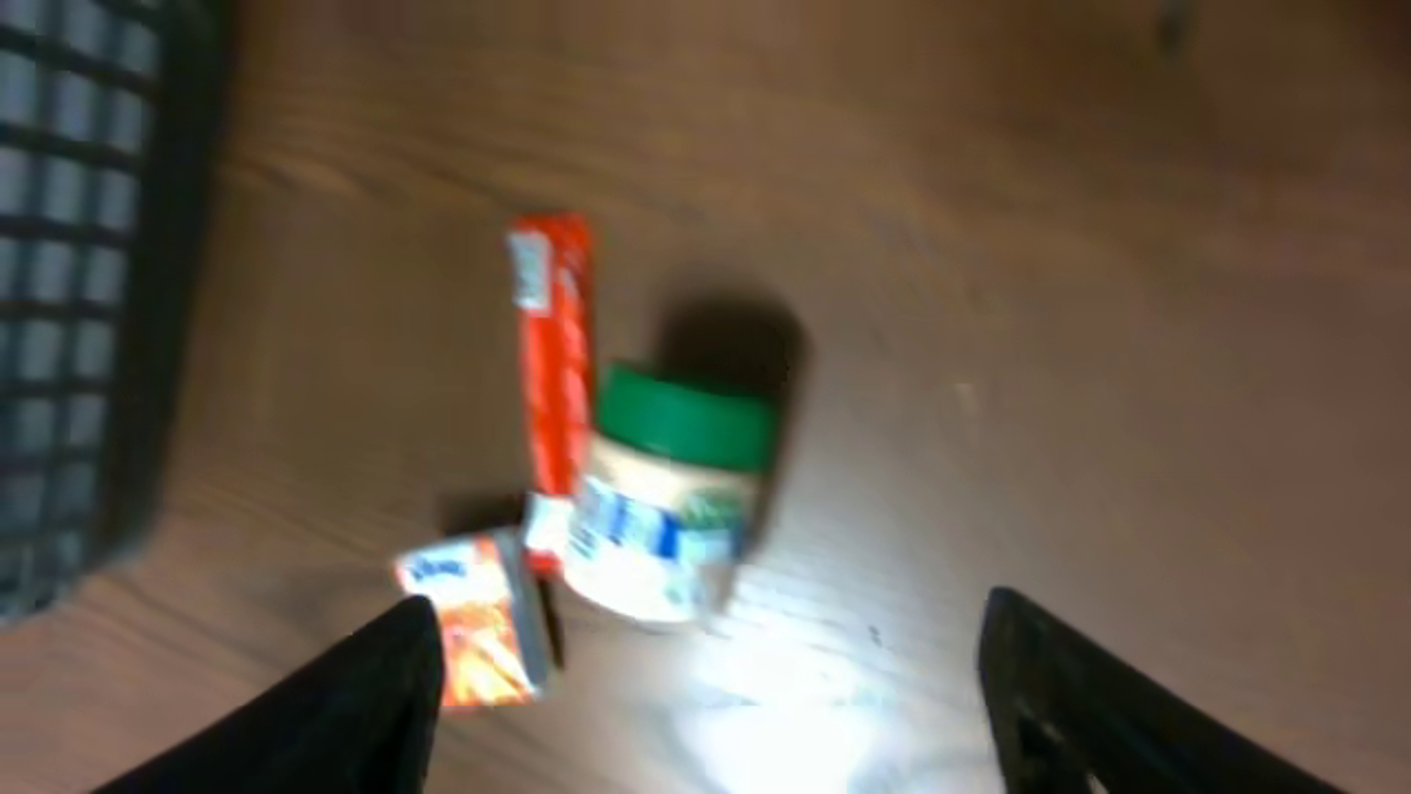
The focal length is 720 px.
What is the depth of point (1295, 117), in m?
0.235
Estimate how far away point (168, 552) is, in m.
0.407
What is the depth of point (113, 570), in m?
0.422
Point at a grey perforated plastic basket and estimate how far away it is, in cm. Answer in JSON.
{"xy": [115, 69], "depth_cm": 31.7}
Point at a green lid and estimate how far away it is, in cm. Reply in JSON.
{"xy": [684, 422], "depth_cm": 24.0}
